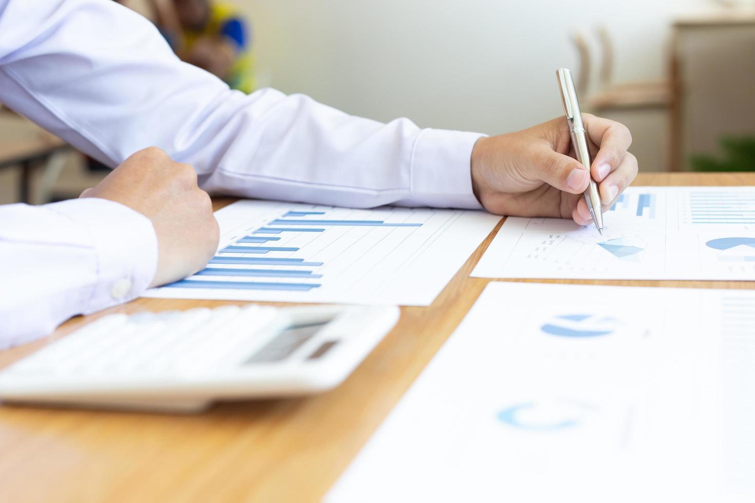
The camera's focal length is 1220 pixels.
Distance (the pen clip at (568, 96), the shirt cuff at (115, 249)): 14.5 inches
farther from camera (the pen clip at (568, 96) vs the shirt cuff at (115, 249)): The pen clip
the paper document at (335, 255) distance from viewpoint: 34.4 inches
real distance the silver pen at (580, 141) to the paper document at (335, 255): 8.3 inches
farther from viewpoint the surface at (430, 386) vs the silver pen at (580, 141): The silver pen at (580, 141)
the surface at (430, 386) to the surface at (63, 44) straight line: 20.6 inches
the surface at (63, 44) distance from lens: 40.0 inches
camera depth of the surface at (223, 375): 24.6 inches
